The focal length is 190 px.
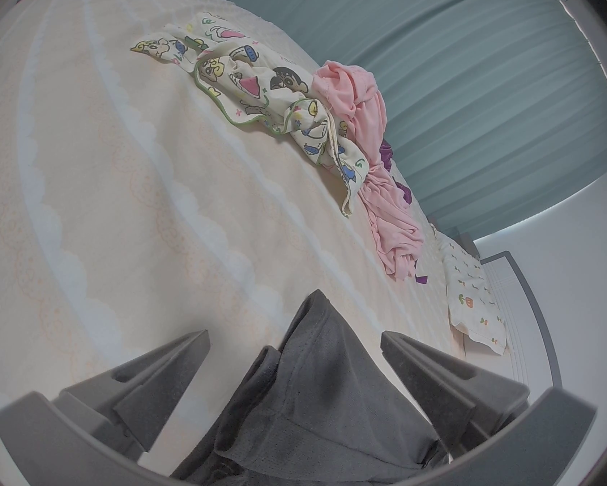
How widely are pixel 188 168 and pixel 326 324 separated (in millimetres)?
143

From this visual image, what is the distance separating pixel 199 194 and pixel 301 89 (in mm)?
175

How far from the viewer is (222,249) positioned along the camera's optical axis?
0.11 m

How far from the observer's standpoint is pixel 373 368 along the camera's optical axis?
0.15m

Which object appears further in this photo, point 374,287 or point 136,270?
point 374,287

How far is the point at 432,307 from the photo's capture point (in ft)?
1.43

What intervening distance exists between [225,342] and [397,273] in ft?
0.86

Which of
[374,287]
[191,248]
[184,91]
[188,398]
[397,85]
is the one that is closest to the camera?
[188,398]

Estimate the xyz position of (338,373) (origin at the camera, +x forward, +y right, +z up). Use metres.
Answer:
(0.112, 0.025, -0.089)

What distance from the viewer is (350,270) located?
204 mm

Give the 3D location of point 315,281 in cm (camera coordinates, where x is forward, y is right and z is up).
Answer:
(15.9, 1.0, -3.3)

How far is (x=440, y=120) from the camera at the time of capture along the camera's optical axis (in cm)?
96.3

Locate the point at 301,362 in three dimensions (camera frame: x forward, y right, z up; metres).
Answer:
(0.100, -0.001, -0.071)

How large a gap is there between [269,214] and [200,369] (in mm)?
117

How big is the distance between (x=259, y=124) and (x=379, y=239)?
238 millimetres

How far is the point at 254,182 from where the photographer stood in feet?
0.50

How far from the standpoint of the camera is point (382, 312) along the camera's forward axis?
225mm

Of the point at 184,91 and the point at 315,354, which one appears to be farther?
the point at 184,91

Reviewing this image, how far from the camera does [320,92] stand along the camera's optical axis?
178 mm

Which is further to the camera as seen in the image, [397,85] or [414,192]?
[414,192]

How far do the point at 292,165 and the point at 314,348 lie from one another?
18.1 centimetres

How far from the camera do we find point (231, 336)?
0.316 ft

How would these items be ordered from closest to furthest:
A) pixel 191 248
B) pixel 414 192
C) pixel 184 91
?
pixel 191 248, pixel 184 91, pixel 414 192
